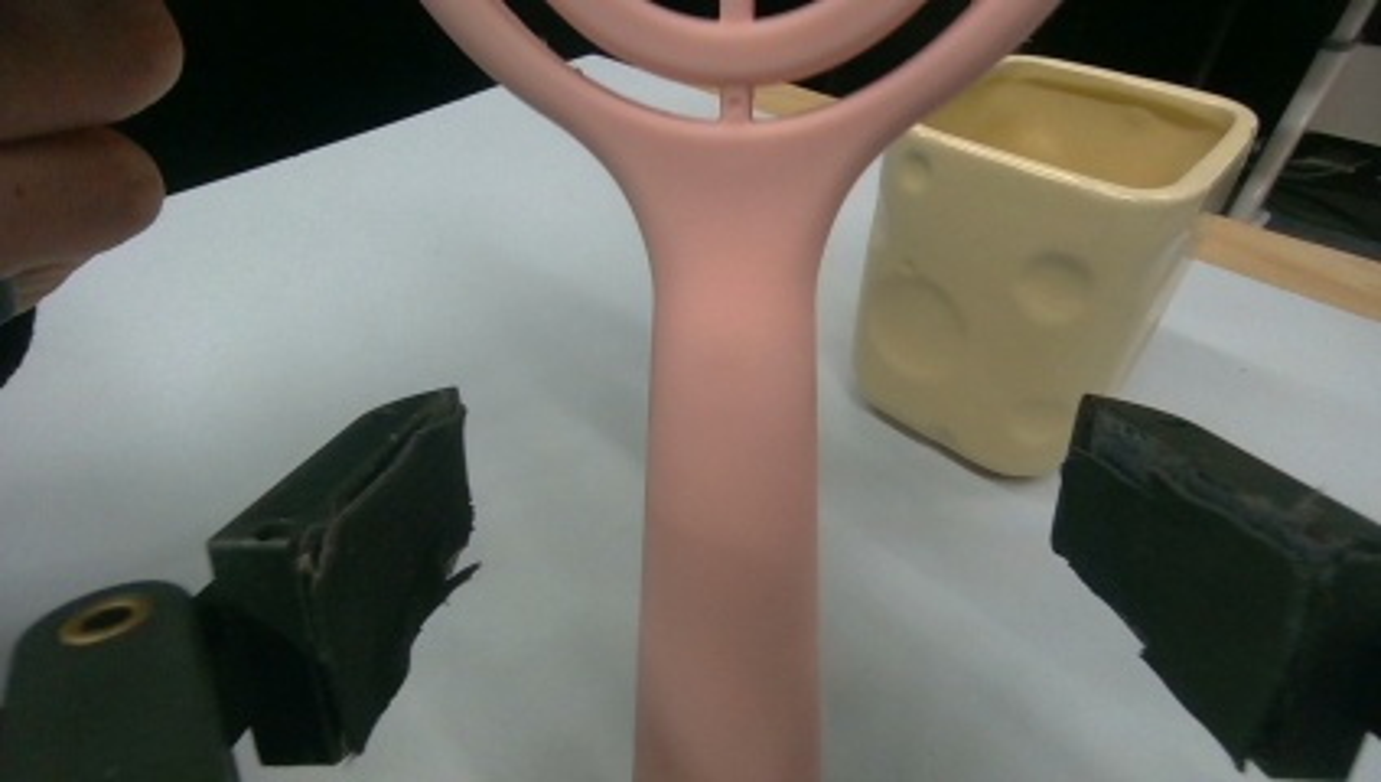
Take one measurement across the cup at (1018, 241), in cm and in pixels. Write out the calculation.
Physical span ≈ 13.0 cm
Edges: (915, 431), (1111, 73)
Apparent span = √((1111 − 915)² + (431 − 73)²) = 408 px
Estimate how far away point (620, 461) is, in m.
0.26
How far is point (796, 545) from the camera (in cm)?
10.1
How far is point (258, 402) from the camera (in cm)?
28.6
